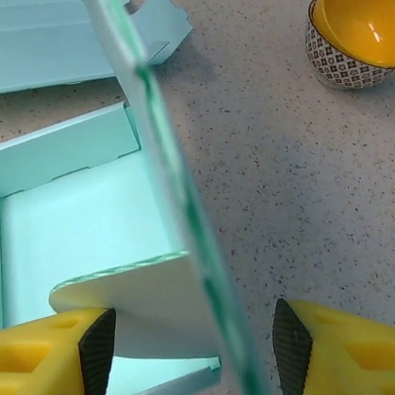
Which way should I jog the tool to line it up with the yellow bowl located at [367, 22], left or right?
My answer: right.
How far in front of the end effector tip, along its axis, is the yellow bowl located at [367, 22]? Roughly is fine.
37 cm ahead.
